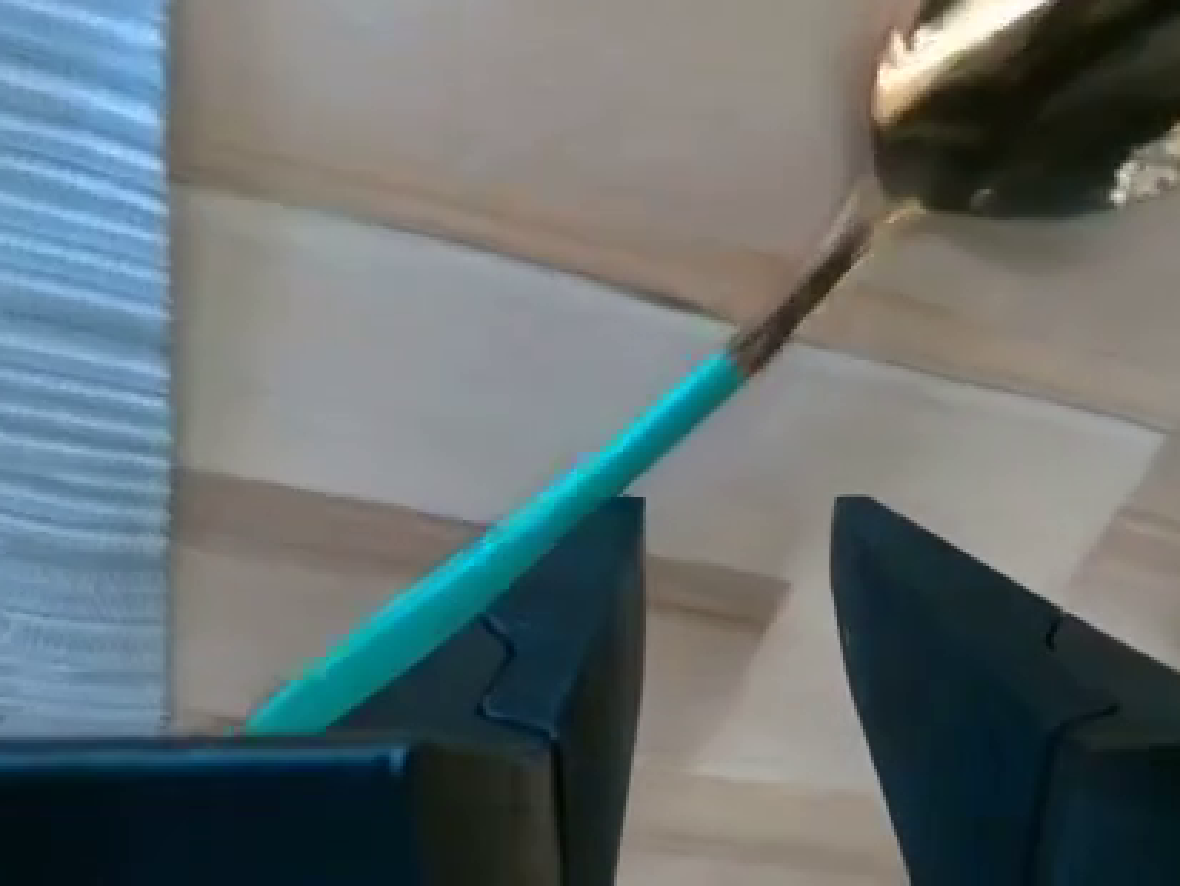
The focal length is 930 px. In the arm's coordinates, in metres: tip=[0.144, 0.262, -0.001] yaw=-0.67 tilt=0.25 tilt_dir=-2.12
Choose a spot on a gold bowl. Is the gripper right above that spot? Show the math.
Gold bowl: pixel (1164, 30)
Going straight down, the gripper lands at: (744, 497)
Gap right in the image: about 0.034 m
Gap up in the image: about 0.056 m
Image right, in the arm's axes = (cos(yaw), sin(yaw)) = (cos(-0.67), sin(-0.67)) = (0.784, -0.621)
Image up, in the arm's axes = (-sin(yaw), cos(yaw)) = (0.621, 0.784)
Move = gap right * image right + gap up * image up = 0.034 * (0.784, -0.621) + 0.056 * (0.621, 0.784) = (0.061, 0.023) m
Target = tip + move = (0.144, 0.262) + (0.061, 0.023) = (0.205, 0.285) m
Distance to move = sqrt(0.061^2 + 0.023^2) = 0.065 m
Lined up (within 0.02 m)? 0.065 >= 0.02, so no
